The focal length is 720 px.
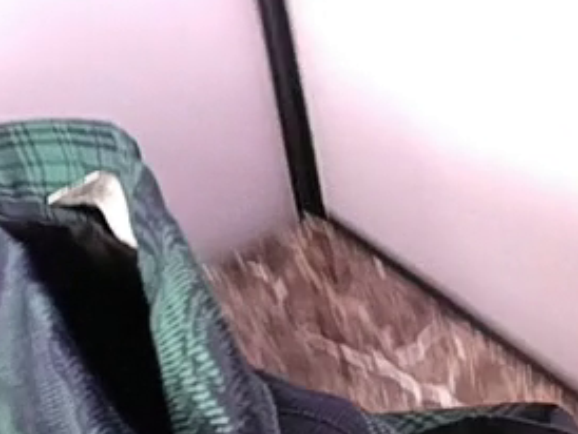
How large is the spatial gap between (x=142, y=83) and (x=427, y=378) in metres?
0.46

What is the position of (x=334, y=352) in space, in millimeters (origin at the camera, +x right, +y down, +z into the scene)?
(49, 145, 762)

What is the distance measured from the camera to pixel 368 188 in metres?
0.90

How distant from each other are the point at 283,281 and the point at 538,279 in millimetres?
319

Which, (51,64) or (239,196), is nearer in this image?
(51,64)

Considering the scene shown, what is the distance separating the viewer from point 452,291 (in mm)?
823

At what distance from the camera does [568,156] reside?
0.59m

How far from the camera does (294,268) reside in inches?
35.16

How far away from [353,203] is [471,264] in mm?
219

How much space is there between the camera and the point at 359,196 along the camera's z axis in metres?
0.92

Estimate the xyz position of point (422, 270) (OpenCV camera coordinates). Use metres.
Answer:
(0.161, 0.064, 0.860)

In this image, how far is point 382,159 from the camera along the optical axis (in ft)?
2.76

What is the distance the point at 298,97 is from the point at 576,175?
1.443ft

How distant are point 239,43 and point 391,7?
24.6 cm

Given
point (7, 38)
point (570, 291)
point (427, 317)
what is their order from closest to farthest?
point (570, 291)
point (7, 38)
point (427, 317)

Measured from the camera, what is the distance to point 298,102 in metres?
0.94

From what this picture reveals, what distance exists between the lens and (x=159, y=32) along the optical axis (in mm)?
817

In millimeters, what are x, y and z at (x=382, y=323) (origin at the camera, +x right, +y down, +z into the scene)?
(104, 117, 789)

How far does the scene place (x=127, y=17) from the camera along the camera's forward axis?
30.95 inches

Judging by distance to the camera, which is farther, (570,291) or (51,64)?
(51,64)

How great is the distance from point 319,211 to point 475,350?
356 millimetres

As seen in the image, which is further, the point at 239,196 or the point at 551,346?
the point at 239,196

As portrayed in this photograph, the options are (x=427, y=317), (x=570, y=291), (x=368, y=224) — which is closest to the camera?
(x=570, y=291)
